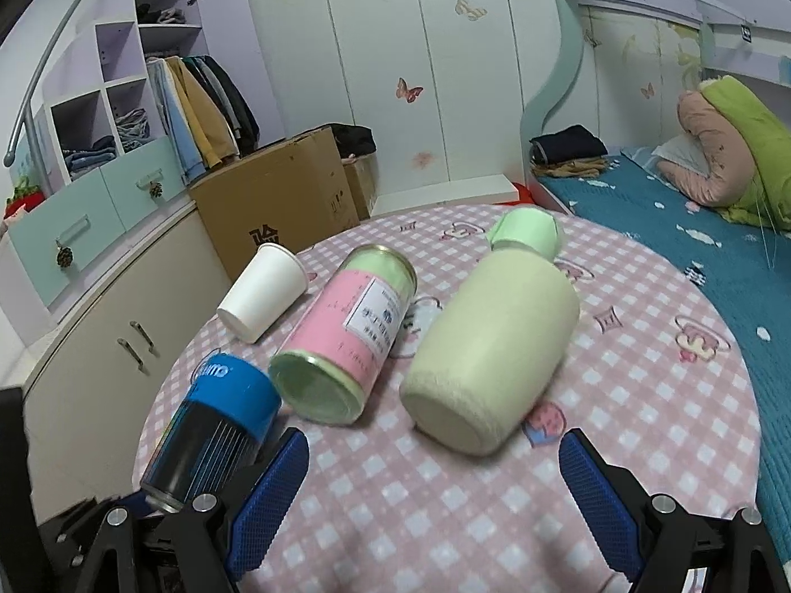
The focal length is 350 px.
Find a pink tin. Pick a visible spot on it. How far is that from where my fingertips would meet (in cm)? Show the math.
Where the fingertips would meet: pixel (433, 434), depth ~ 12.9 cm
Pink tin: pixel (342, 344), depth ~ 20.1 cm
Ahead = object depth - fingertip depth = 20.1 - 12.9 = 7.2 cm
Right of the fingertips ~ -5.3 cm
Down from the fingertips ~ -3.3 cm
Straight-line distance = sqrt(ahead**2 + right**2 + down**2) = sqrt(7.2**2 + (-5.3)**2 + (-3.3)**2) = 9.5 cm
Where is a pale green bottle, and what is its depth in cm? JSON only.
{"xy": [489, 361], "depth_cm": 15.9}
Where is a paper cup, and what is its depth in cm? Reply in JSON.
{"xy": [263, 293], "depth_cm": 30.7}
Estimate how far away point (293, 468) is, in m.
0.099
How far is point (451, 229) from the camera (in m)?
0.419
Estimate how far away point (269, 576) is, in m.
0.148
